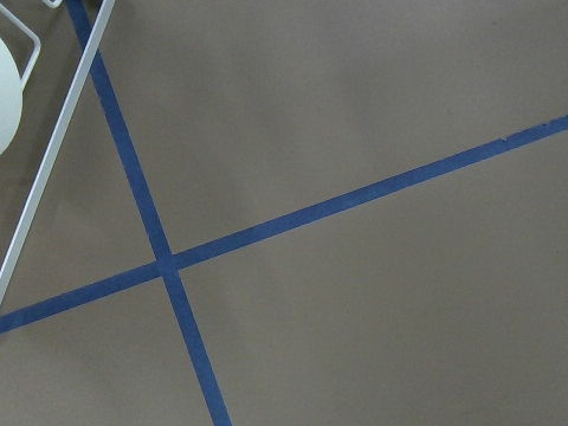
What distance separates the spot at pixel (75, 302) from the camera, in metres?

~0.332 metres.

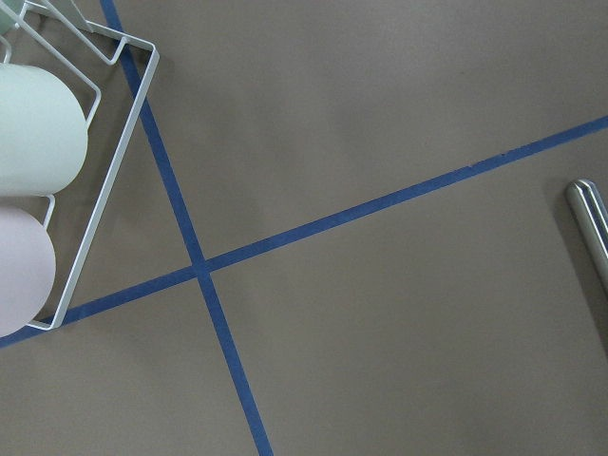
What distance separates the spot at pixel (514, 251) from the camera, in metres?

~0.364 metres.

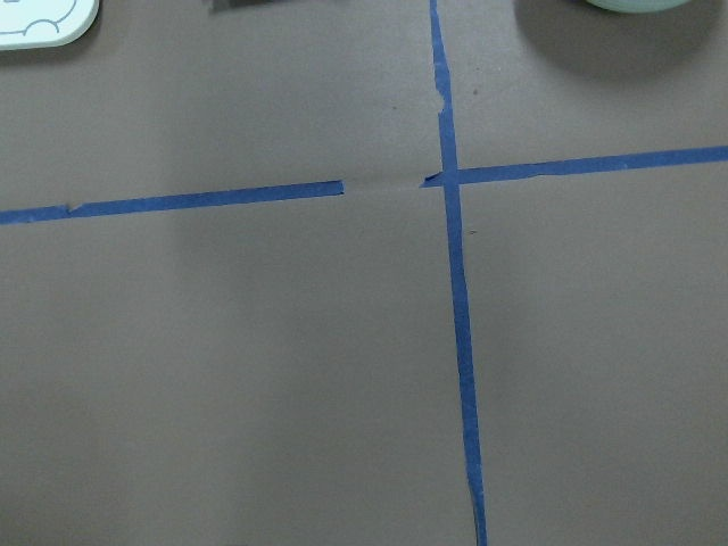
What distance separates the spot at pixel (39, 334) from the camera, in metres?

~0.362 metres.

